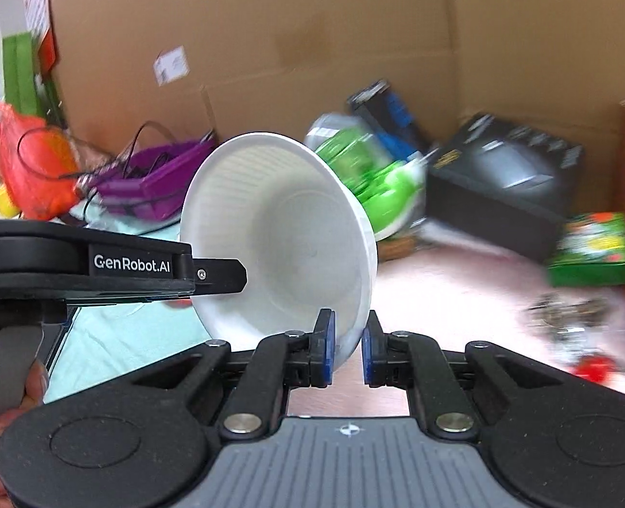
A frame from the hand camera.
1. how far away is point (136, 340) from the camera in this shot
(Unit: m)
0.273 metres.
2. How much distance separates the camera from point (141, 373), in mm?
75 millimetres.
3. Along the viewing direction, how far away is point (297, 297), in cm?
16.3 centimetres.
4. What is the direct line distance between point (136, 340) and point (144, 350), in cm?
1.8 centimetres.
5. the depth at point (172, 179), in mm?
448 millimetres.
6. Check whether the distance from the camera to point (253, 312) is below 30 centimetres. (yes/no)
Yes.
